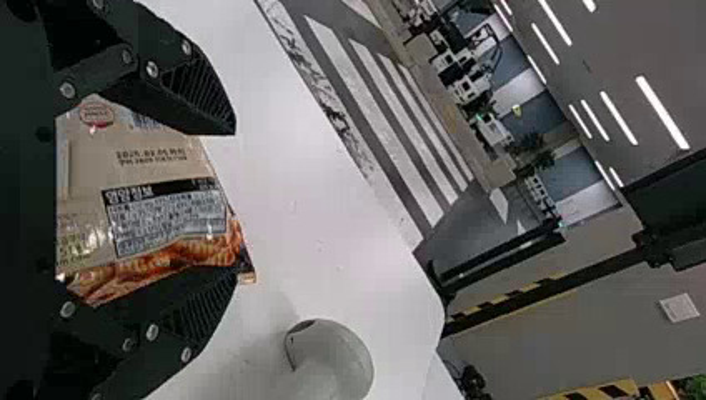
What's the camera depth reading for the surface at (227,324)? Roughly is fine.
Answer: Approx. 0.3 m.
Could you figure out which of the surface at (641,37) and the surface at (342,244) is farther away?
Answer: The surface at (641,37).
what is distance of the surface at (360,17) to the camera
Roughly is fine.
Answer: Approx. 5.3 m.
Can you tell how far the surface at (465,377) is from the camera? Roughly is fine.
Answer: Approx. 2.1 m.
